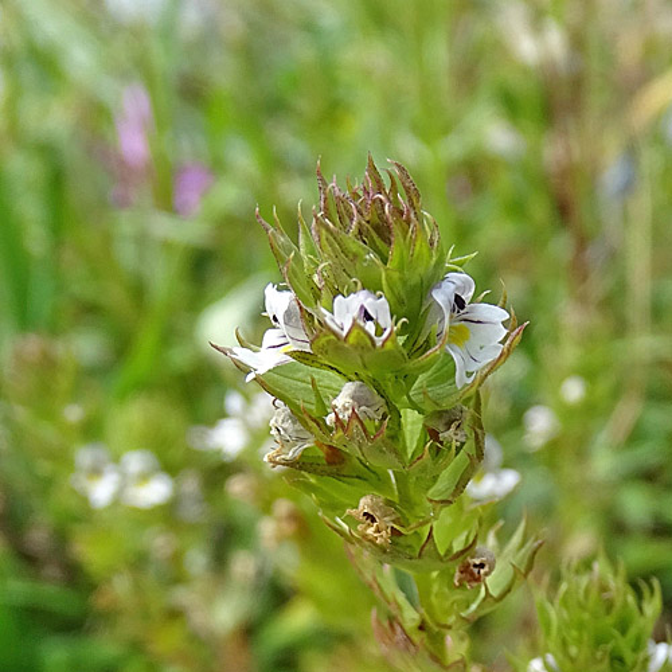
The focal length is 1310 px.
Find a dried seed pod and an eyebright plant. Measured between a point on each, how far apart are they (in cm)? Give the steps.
Dried seed pod: pixel (375, 519), depth ≈ 10.8 cm
Eyebright plant: pixel (389, 407), depth ≈ 10.7 cm
Difference across the image ≈ 0.9 cm
Depth difference = 10.8 - 10.7 = 0.1 cm
Straight-line distance = √(difference across the image² + depth difference²) = √(0.9² + 0.1²) = 0.9 cm
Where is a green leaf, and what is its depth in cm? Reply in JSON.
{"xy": [301, 385], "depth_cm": 10.9}
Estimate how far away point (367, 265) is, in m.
0.102
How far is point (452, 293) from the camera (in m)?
0.102
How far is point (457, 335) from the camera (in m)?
0.106
